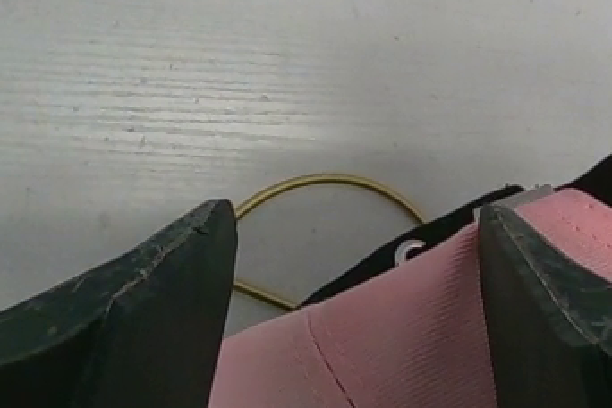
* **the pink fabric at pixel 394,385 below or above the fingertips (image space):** below
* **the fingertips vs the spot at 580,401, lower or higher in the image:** higher
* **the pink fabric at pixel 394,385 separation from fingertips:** 3.5 centimetres
